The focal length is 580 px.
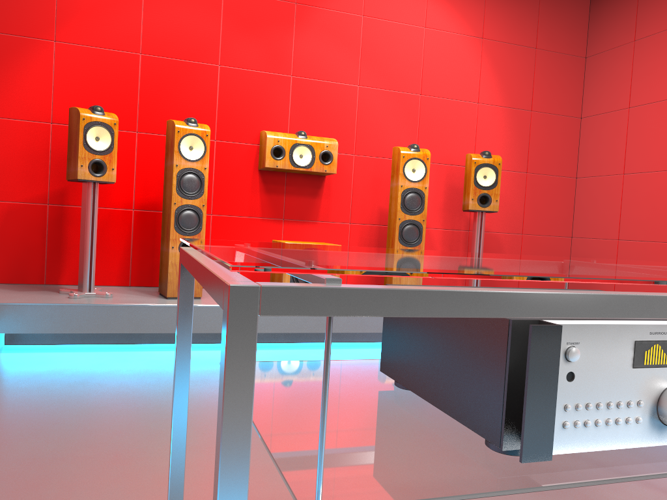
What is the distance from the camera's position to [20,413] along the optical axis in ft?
6.68

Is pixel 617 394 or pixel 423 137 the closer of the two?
pixel 617 394

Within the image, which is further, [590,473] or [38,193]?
[38,193]

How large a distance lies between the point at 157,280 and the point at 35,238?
771mm

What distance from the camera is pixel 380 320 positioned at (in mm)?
3483

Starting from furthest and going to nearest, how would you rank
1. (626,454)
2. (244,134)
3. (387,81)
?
(387,81) → (244,134) → (626,454)

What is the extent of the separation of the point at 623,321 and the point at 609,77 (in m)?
4.55

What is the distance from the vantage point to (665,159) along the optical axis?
4040 millimetres

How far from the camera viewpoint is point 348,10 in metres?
4.12

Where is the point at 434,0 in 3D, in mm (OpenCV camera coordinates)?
(755, -1870, 4335)

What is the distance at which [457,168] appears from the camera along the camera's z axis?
4.48m

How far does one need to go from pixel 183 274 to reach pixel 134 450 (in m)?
1.07

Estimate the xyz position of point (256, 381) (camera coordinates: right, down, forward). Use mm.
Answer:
(-118, 202, 886)

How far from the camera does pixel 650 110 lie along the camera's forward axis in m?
4.18

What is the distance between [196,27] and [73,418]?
2725 mm

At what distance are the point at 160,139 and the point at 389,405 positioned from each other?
3.33 m

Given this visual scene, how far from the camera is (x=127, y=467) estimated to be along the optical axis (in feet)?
5.42

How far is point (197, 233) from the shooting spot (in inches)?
132

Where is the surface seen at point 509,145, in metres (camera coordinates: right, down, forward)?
(1.41, -0.84, 4.62)

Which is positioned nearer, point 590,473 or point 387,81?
point 590,473

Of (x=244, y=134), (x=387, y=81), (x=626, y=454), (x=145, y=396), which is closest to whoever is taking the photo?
(x=626, y=454)

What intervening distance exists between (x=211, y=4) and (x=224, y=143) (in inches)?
35.8

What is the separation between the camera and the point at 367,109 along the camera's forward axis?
4.22 metres
